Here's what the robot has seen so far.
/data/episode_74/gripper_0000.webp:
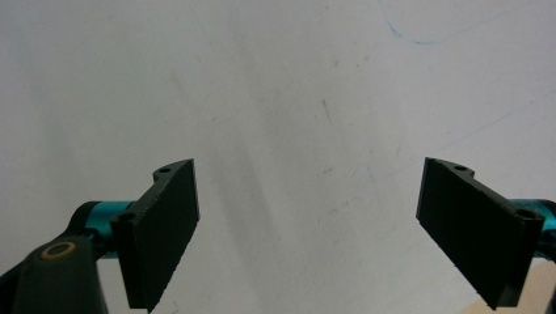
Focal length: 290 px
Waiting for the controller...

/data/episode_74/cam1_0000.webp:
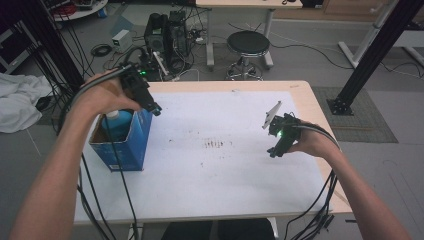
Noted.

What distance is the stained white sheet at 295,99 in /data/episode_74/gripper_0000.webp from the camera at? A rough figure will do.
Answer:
185 millimetres
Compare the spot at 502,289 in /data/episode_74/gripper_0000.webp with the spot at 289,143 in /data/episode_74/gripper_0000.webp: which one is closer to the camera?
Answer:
The spot at 502,289 in /data/episode_74/gripper_0000.webp
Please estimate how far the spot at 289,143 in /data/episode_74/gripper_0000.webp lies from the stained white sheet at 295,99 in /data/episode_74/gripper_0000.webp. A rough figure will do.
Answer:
29 millimetres
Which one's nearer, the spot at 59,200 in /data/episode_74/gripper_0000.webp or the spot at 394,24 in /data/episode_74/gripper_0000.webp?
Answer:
The spot at 59,200 in /data/episode_74/gripper_0000.webp
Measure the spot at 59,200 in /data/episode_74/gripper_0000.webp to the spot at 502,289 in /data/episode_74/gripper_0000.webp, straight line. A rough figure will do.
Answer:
201 millimetres
